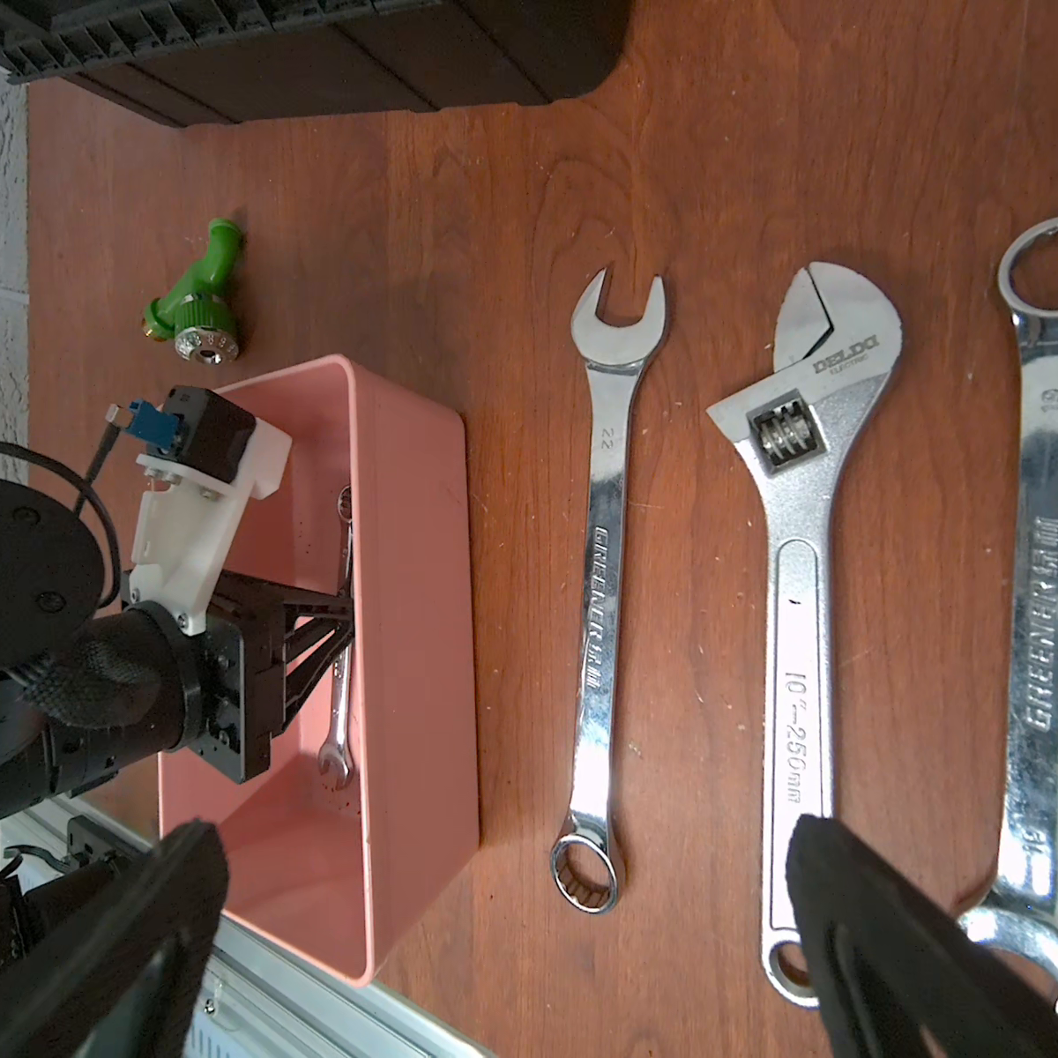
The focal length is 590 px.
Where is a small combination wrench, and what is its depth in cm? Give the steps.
Pixel: (617, 350)
Edge pixels: (573, 904), (618, 327)
Size in the image = √((618 - 573)² + (904 - 327)²) = 579 px
Real size ≈ 23.6 cm
Depth = focal length · real size / size in the image = 590 · 23.6 / 579 = 24.0 cm
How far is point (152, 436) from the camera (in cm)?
23.2
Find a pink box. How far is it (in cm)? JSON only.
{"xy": [340, 861], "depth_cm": 30.9}
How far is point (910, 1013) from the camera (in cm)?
7.4
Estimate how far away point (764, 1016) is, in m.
0.226
